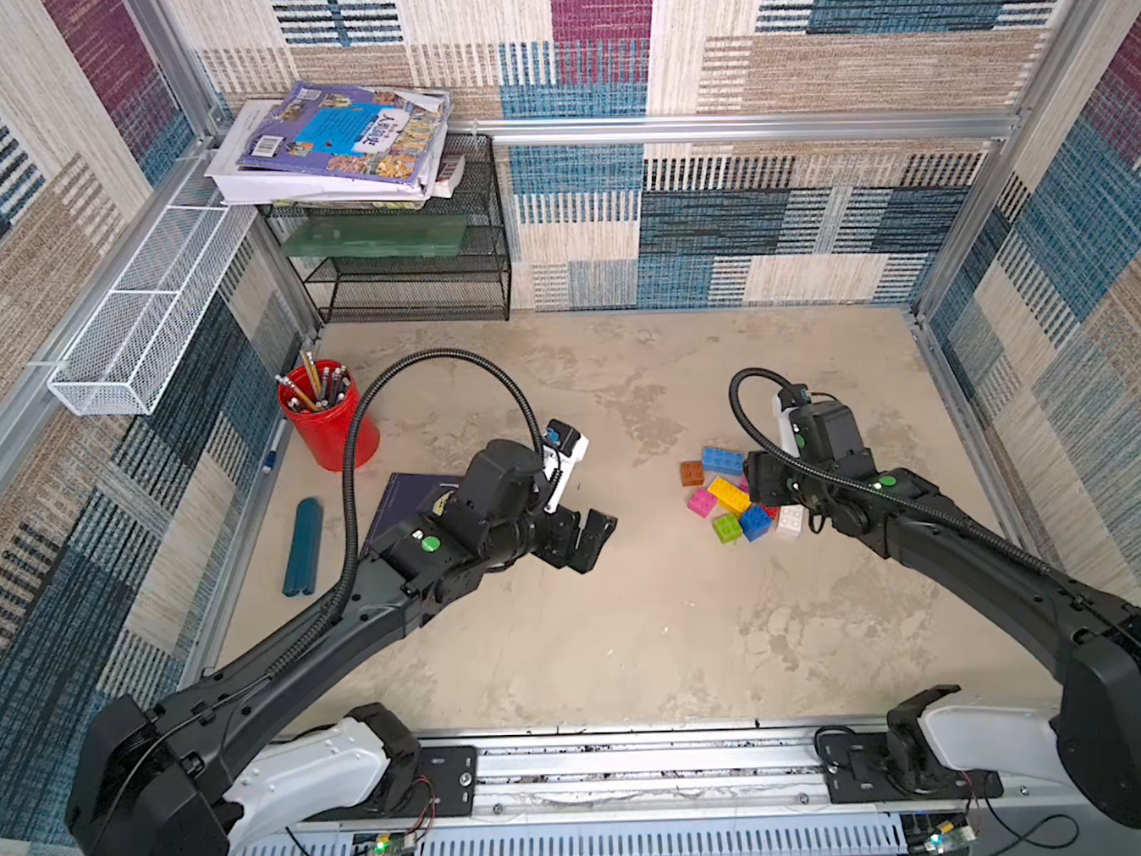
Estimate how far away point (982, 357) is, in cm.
111.3
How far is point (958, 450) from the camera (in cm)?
104.6
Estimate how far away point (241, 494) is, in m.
1.037
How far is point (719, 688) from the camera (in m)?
0.817
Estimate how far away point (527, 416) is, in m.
0.663
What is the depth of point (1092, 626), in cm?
44.6
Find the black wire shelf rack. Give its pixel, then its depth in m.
(448, 254), 0.962 m
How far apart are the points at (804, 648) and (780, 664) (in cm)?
4.0
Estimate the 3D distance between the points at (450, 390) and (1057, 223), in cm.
96.9
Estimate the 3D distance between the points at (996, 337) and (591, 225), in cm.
70.5
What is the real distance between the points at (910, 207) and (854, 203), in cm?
9.9
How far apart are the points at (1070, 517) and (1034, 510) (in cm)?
7.5
